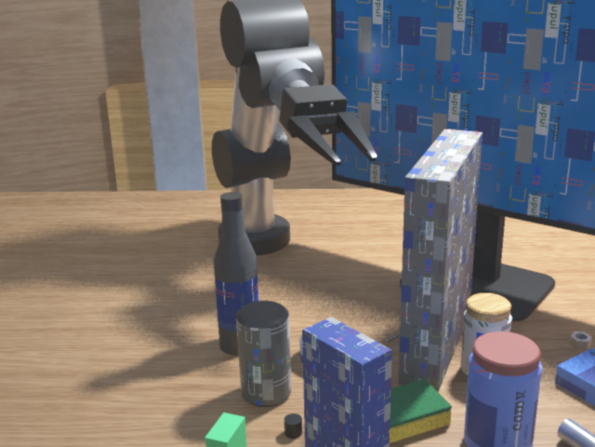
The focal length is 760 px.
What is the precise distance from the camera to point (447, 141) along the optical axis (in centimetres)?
103.4

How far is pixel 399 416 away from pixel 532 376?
0.167m

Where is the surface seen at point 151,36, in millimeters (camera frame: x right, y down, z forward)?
(-518, -660, 2716)

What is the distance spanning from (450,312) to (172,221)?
733mm

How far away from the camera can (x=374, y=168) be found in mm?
1310

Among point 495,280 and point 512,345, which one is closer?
point 512,345

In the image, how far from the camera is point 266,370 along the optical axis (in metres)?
0.950

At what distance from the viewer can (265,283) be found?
1.295m

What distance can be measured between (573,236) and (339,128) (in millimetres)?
578

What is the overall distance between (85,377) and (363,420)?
0.461m

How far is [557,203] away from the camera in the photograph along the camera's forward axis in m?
1.136

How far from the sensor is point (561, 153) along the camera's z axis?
3.633ft

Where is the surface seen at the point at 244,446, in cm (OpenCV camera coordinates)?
(-6.2, 26.2, 90.0)

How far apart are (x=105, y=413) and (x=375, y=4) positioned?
2.399ft

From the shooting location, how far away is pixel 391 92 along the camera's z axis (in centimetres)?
124.2

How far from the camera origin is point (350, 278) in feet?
4.277

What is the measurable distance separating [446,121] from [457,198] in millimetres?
287

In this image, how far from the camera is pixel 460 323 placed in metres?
1.105

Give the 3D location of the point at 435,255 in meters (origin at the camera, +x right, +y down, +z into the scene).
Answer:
(0.167, 0.039, 0.924)
